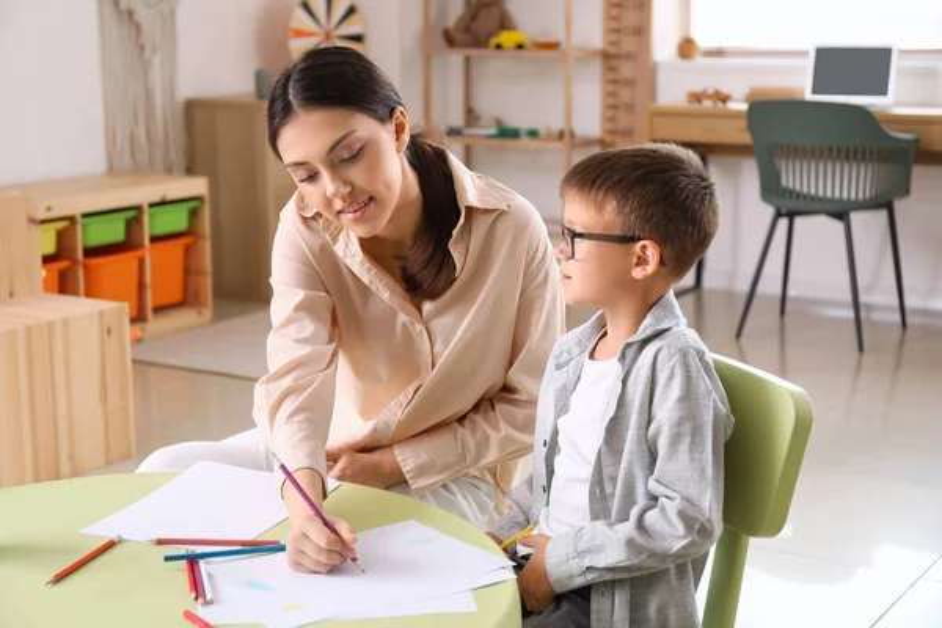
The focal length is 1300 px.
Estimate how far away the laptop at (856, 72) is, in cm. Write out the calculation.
Opposite edges: (807, 77), (894, 77)
Actual span across the view: about 33.0 cm
Span in the image = 894 - 807 = 87 px
Depth = focal length * actual span / span in the image = 1300 * 33.0 / 87 = 493.1 cm
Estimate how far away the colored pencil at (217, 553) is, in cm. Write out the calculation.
Opposite edges: (163, 559), (285, 547)
Actual span across the view: about 11.9 cm
Span in the image = sqrt((285 - 163)^2 + (559 - 547)^2) = 123 px
Depth = focal length * actual span / span in the image = 1300 * 11.9 / 123 = 125.8 cm
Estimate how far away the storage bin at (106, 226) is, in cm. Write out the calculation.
Opposite edges: (80, 220), (137, 213)
Actual span across the view: about 20.0 cm
Span in the image = sqrt((137 - 80)^2 + (220 - 213)^2) = 57 px
Depth = focal length * actual span / span in the image = 1300 * 20.0 / 57 = 456.1 cm
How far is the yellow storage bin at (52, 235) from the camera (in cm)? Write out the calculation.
Opposite edges: (54, 220), (54, 254)
Actual span across the view: about 11.5 cm
Span in the image = 254 - 220 = 34 px
Depth = focal length * actual span / span in the image = 1300 * 11.5 / 34 = 439.7 cm
